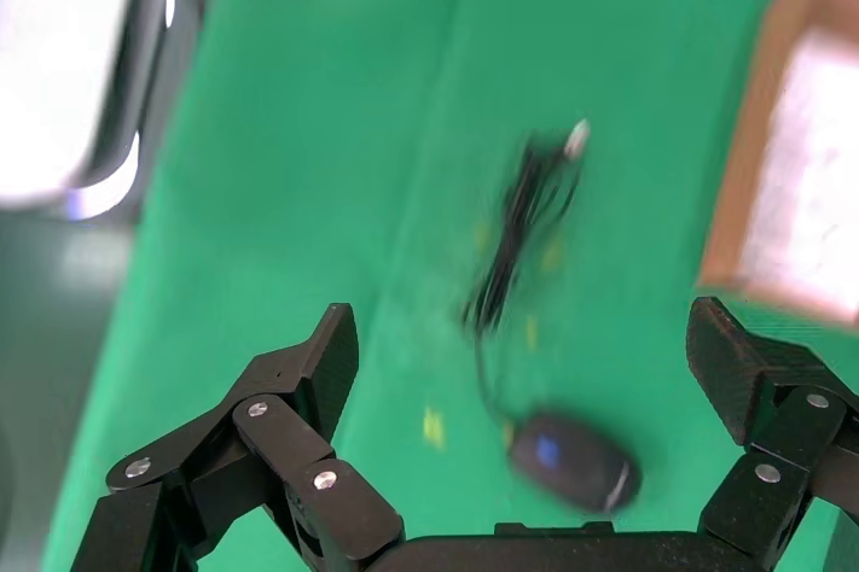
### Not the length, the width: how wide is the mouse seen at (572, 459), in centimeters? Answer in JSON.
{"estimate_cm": 5.6}

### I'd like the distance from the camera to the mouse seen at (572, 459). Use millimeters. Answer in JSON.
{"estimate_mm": 384}

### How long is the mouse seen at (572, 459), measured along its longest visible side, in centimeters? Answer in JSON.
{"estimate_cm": 9.6}

